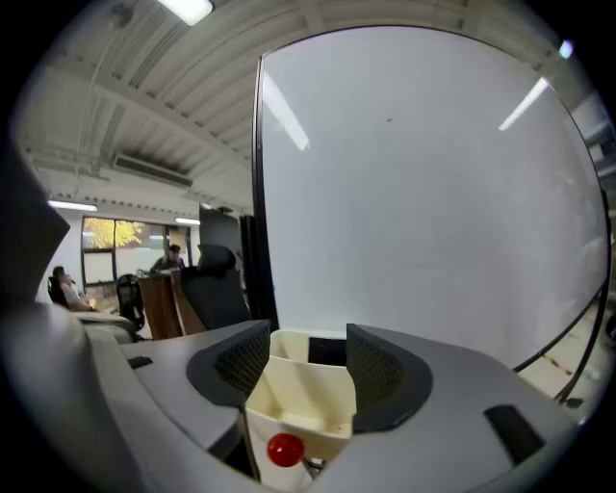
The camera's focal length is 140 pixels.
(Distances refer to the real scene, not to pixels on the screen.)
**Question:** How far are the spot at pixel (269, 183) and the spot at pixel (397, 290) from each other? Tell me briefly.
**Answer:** approx 21.9 centimetres

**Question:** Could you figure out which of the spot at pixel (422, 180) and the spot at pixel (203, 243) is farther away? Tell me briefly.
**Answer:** The spot at pixel (203, 243) is further away.

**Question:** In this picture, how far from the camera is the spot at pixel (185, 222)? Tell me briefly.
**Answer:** About 327.3 centimetres from the camera.

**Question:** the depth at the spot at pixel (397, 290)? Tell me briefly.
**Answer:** I'd say 14.7 centimetres.

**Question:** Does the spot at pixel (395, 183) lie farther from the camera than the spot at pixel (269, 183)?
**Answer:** nope

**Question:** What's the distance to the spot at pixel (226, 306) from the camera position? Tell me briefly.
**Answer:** 73.8 centimetres from the camera.

